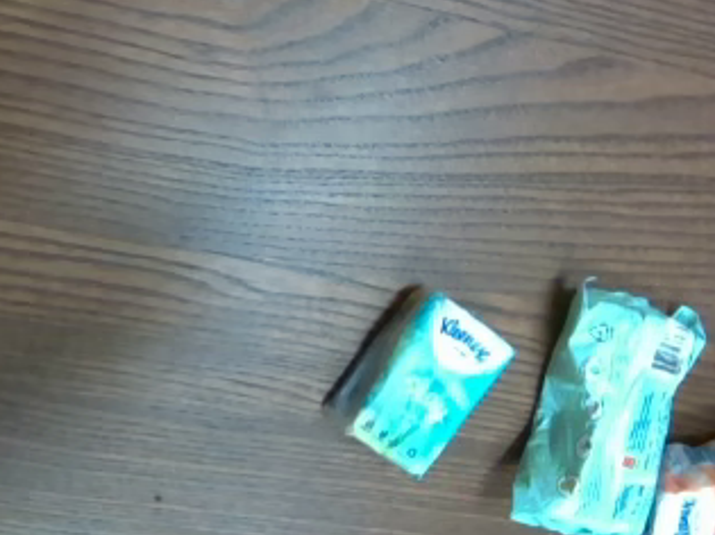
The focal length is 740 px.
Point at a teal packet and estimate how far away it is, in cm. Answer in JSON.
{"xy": [627, 350], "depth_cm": 34.2}
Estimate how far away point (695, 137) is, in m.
0.357
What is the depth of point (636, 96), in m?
0.349
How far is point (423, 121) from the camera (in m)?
0.334
